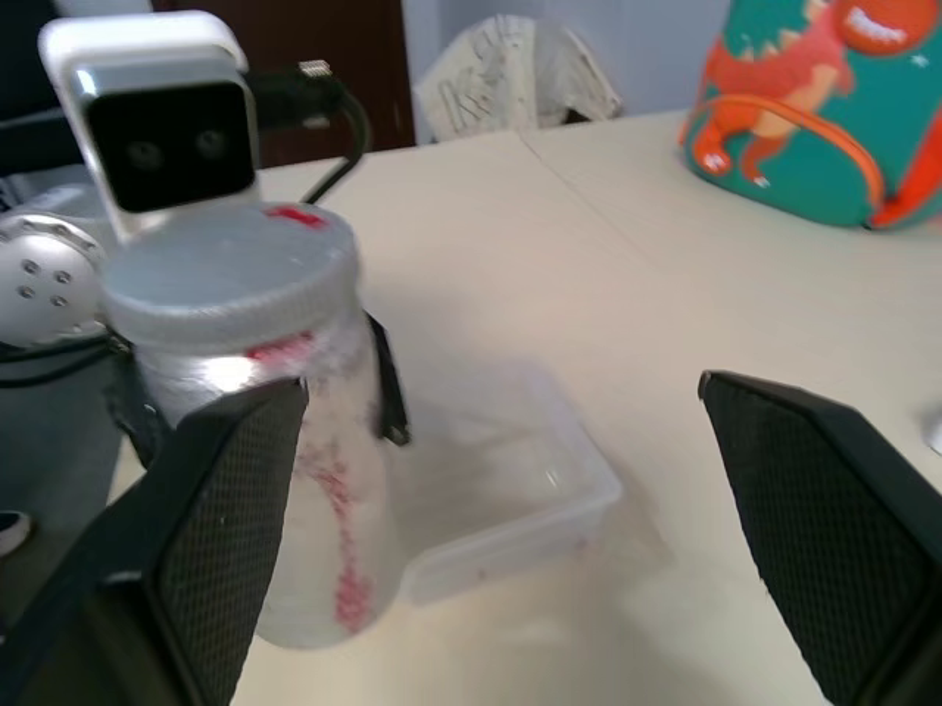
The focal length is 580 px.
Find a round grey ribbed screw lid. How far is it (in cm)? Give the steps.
Location: (237, 278)
Endpoints: (104, 293), (358, 265)
Span in the image = sqrt((358 - 104)^2 + (293 - 265)^2) = 256 px
True span ≈ 4.9 cm
Depth = focal length * true span / span in the image = 580 * 4.9 / 256 = 11.1 cm
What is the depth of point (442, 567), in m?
0.24
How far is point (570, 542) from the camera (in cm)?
26.7
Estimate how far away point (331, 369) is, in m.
0.13
